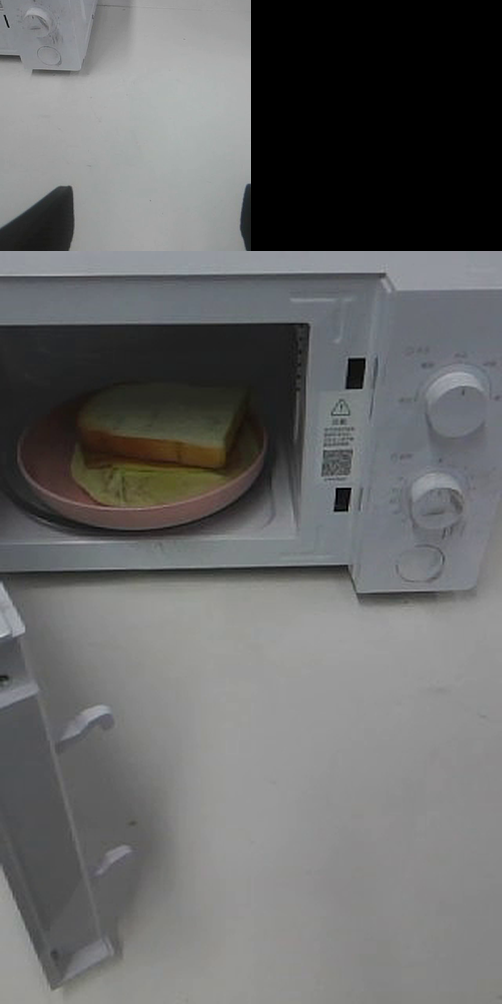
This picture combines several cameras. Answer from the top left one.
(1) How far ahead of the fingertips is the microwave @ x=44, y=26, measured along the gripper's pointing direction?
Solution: Looks like 0.348m.
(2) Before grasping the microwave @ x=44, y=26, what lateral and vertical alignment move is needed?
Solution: 0.151m to the left and 0.054m up to line up with the microwave @ x=44, y=26.
